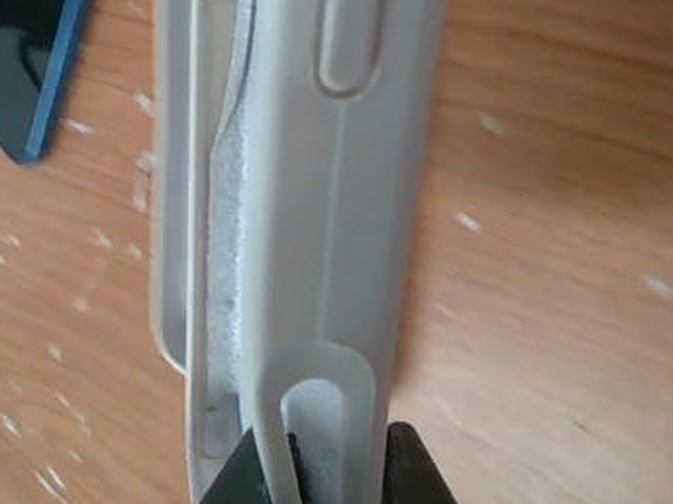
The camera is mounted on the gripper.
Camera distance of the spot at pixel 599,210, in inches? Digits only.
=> 6.2
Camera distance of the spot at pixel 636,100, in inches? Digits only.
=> 5.8
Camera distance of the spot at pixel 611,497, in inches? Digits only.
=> 6.6
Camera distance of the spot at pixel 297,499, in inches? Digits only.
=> 2.5
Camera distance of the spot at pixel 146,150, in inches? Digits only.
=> 9.4
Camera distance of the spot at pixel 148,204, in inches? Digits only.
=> 9.5
